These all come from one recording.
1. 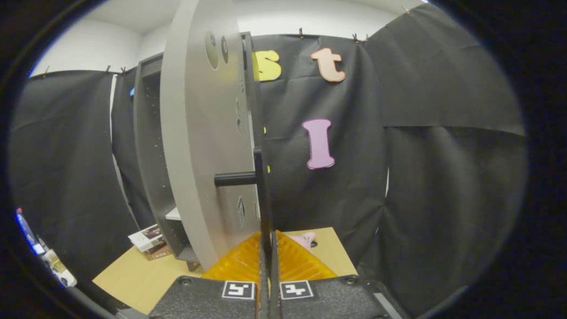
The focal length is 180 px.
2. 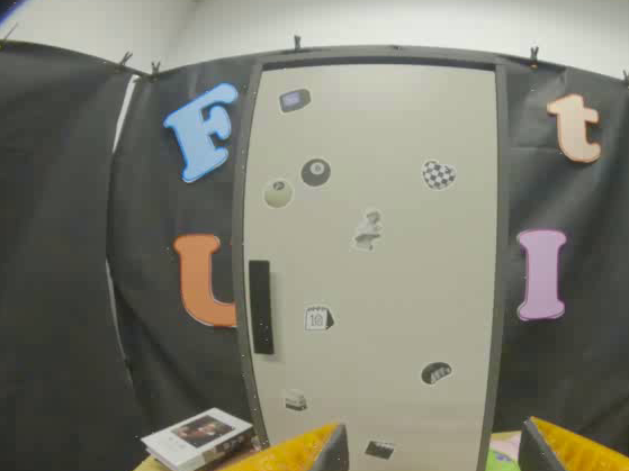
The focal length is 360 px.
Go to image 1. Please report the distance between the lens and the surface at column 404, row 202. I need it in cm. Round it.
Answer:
~83 centimetres
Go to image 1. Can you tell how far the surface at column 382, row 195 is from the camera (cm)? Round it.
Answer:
~100 centimetres
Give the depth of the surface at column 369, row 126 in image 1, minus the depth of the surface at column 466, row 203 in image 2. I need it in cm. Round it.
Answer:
51 centimetres
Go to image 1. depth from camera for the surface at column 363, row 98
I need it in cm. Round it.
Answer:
~97 centimetres
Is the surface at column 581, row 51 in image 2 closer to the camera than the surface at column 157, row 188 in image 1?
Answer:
No
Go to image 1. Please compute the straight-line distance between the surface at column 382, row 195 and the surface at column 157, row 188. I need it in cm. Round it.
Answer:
~122 centimetres
